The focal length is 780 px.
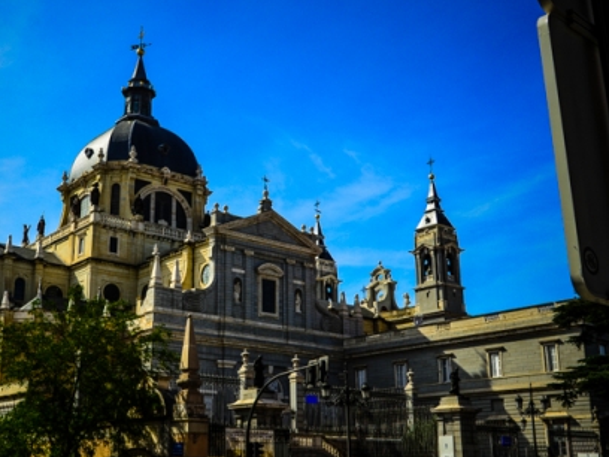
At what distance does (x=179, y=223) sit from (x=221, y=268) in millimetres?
13094

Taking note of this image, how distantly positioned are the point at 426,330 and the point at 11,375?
31.5 metres

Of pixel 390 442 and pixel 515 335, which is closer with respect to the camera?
pixel 390 442

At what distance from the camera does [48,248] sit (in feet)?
213

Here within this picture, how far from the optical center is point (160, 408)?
25938 millimetres

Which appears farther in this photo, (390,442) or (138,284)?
(138,284)

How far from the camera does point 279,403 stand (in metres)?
30.8

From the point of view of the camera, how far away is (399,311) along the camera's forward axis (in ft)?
245

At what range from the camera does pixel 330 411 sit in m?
39.6

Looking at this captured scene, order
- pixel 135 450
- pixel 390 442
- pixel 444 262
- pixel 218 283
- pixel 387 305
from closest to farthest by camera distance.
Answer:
pixel 135 450
pixel 390 442
pixel 218 283
pixel 444 262
pixel 387 305

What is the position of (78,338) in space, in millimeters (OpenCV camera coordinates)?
(-8264, 4027, 27737)

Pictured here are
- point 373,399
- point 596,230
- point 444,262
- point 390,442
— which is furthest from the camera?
point 444,262

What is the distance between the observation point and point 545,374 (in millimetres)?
45974

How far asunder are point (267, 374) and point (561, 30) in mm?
47242

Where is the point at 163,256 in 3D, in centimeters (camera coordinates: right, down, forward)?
(-1090, 215, 5944)

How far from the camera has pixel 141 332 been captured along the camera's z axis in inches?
1208

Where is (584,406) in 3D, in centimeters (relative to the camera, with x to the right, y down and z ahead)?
(1468, 948, 4312)

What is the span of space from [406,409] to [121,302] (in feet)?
45.6

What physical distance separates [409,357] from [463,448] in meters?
23.6

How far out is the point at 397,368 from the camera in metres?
53.6

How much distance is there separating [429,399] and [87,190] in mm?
33159

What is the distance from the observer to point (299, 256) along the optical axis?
5893 centimetres

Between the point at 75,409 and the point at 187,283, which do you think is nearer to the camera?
the point at 75,409
